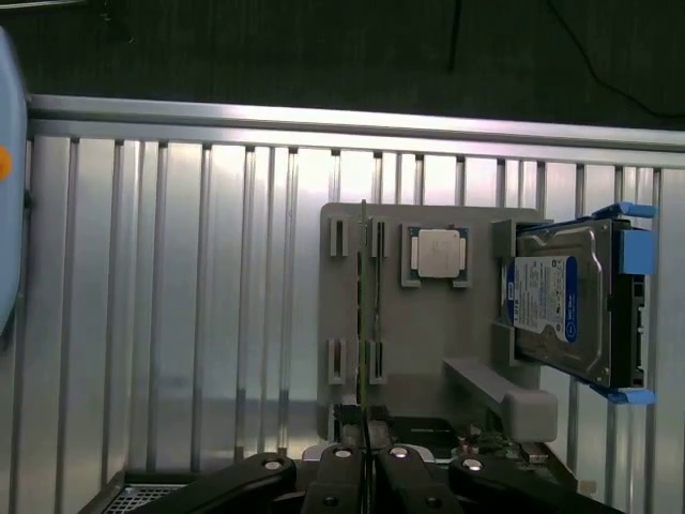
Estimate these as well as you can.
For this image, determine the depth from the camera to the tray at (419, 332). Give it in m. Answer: about 0.388 m
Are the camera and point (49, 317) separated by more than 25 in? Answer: no
